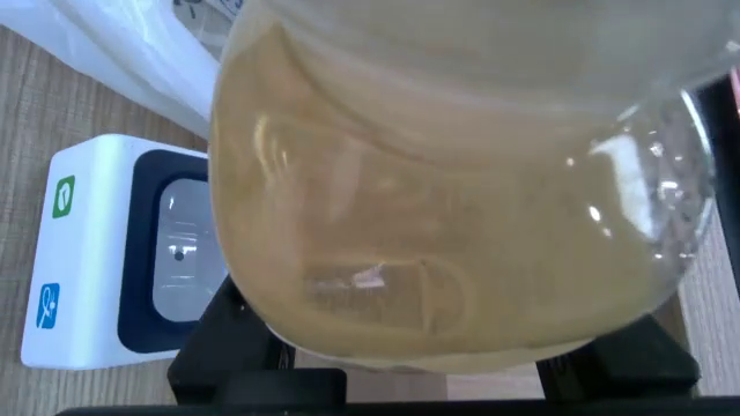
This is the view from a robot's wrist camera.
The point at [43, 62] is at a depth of 19 cm.
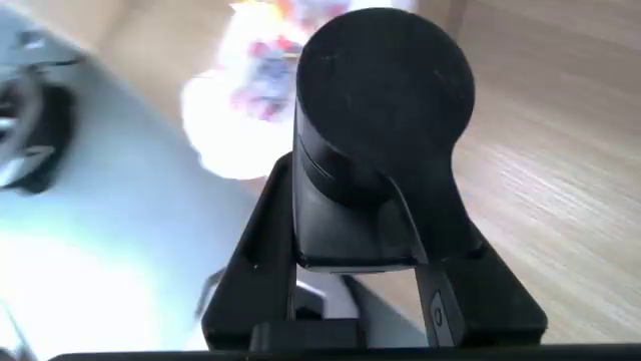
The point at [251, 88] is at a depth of 45 cm.
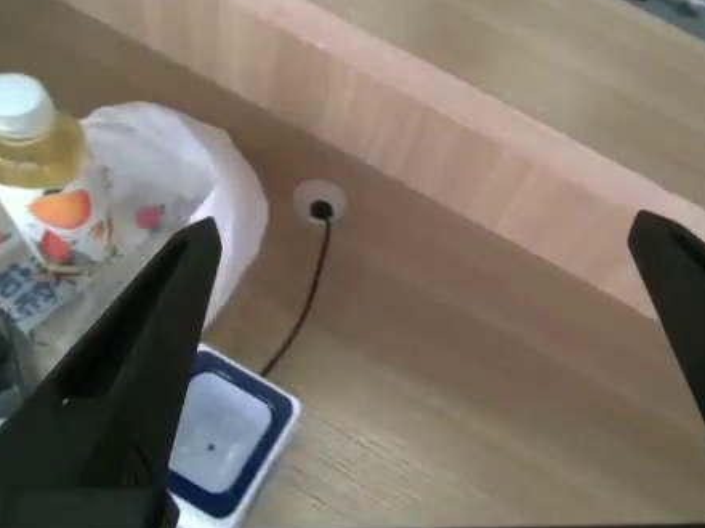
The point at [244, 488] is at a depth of 37 cm.
